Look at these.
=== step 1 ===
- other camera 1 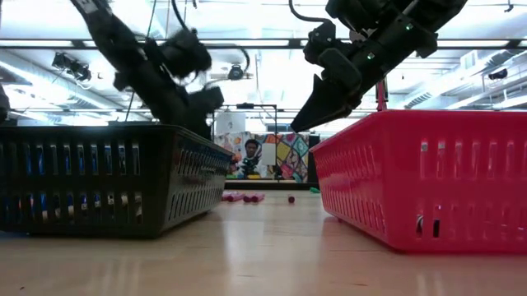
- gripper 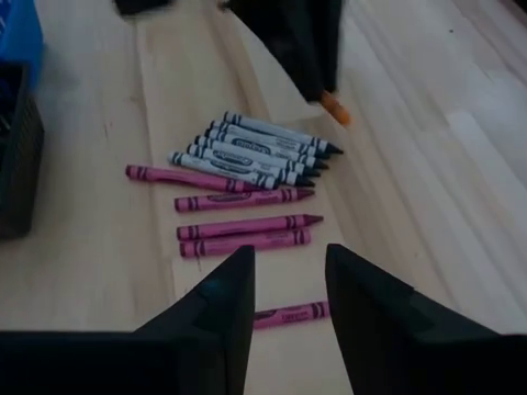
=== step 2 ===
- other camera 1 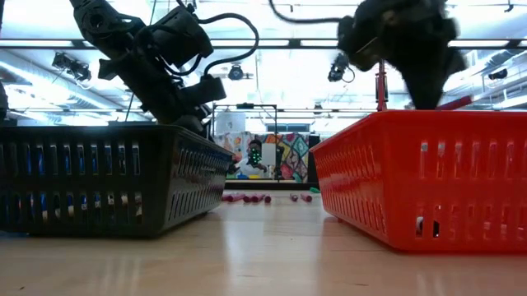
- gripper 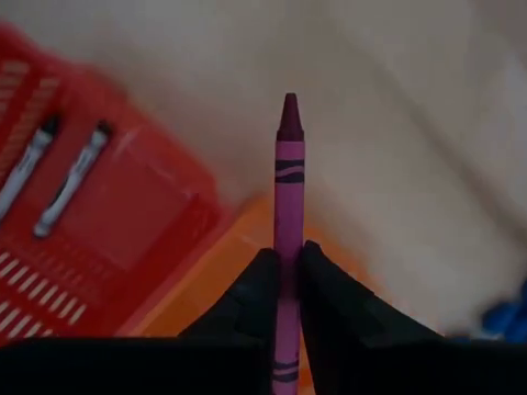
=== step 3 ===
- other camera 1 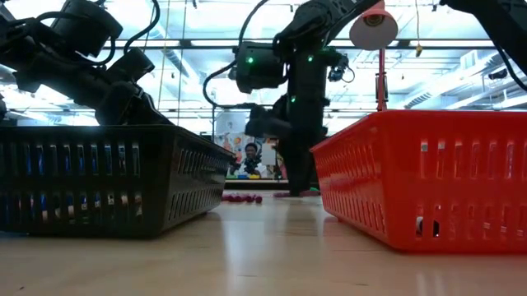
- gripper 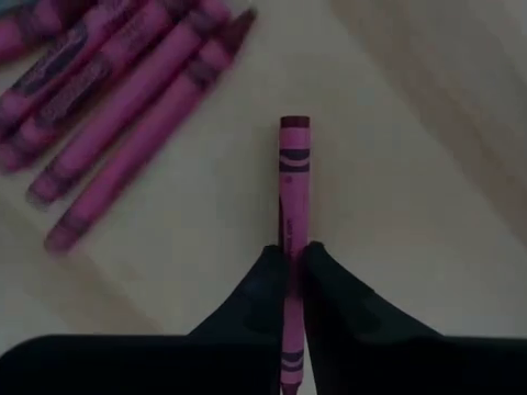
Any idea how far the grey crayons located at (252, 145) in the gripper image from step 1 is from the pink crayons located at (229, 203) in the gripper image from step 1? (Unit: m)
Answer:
0.050 meters
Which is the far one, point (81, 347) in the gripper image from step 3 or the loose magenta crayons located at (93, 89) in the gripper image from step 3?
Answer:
the loose magenta crayons located at (93, 89) in the gripper image from step 3
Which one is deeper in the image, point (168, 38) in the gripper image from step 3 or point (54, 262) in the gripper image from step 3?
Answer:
point (54, 262) in the gripper image from step 3
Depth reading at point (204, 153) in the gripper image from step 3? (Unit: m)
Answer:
0.104 meters
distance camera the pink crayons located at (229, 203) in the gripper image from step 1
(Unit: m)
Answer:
0.229 meters
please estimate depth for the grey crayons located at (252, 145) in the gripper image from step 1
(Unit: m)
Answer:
0.254 meters
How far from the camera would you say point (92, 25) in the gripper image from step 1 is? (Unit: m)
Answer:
0.325 meters
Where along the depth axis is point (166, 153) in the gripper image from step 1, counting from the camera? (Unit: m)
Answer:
0.255 meters
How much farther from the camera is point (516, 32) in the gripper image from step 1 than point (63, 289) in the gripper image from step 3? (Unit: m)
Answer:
0.238 meters
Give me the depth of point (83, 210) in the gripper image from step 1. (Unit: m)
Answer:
0.228 meters
